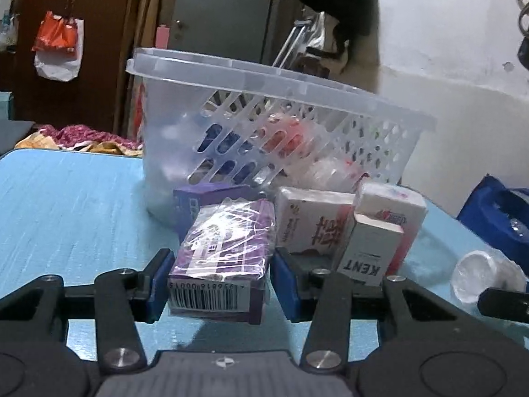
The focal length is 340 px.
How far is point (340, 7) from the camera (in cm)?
115.7
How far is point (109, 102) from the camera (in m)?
2.27
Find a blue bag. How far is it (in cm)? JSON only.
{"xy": [487, 212], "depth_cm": 58.5}
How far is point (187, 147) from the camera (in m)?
0.25
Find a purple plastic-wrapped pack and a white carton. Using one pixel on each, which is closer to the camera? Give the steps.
Purple plastic-wrapped pack: pixel (217, 272), depth ≈ 12.4 cm
White carton: pixel (312, 218), depth ≈ 24.7 cm
Comparison: 12.4 < 24.7
Answer: purple plastic-wrapped pack
